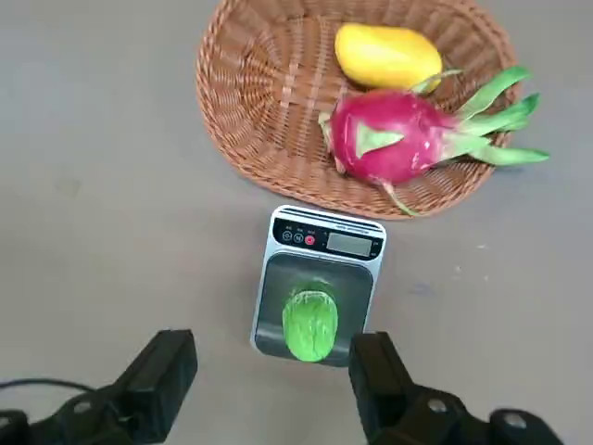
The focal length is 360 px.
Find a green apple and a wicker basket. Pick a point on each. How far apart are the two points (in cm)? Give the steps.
Green apple: pixel (309, 324), depth ≈ 39.3 cm
Wicker basket: pixel (250, 111), depth ≈ 44.3 cm
Difference across the image ≈ 25.9 cm
Depth difference = 44.3 − 39.3 = 5.0 cm
Distance = √(difference across the image² + depth difference²) = √(25.9² + 5.0²) = 26.4 cm
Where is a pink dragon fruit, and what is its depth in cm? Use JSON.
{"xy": [389, 139], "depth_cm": 32.2}
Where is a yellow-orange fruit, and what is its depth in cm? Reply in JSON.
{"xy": [384, 56], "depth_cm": 37.1}
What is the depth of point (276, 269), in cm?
45.7
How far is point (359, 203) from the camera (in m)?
0.405
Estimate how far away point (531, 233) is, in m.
0.464
